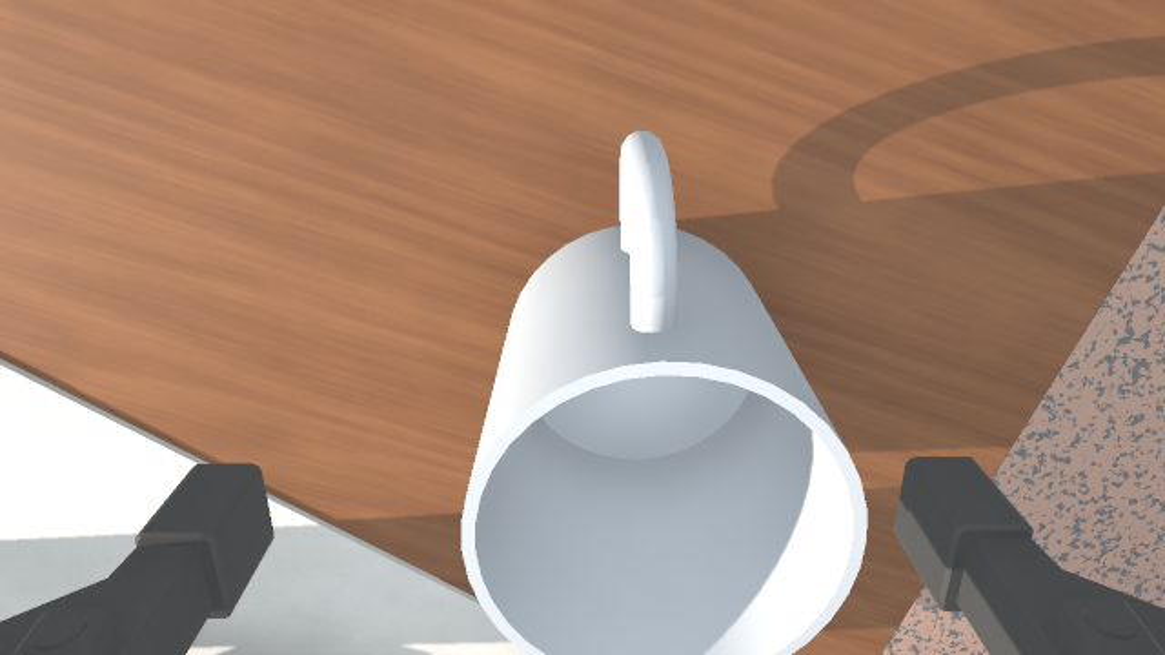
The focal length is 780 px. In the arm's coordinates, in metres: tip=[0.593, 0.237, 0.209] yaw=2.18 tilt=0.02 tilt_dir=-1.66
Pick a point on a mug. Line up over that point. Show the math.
Mug: pixel (659, 461)
Where the gripper would land: (587, 215)
Offset right in the image ~ 0.025 m
Offset up in the image ~ -0.086 m
Image right, in the arm's axes = (cos(yaw), sin(yaw)) = (cos(2.18), sin(2.18)) = (-0.572, 0.820)
Image up, in the arm's axes = (-sin(yaw), cos(yaw)) = (-0.820, -0.572)
Move = offset right * image right + offset up * image up = 0.025 * (-0.572, 0.820) + (-0.086) * (-0.820, -0.572) = (0.056, 0.070) m
Goal = tip + move = (0.593, 0.237) + (0.056, 0.070) = (0.649, 0.307) m
Length of the move = sqrt(0.056**2 + 0.070**2) = 0.090 m
Lined up to begin with (within 0.02 m)? 0.090 >= 0.02, so no
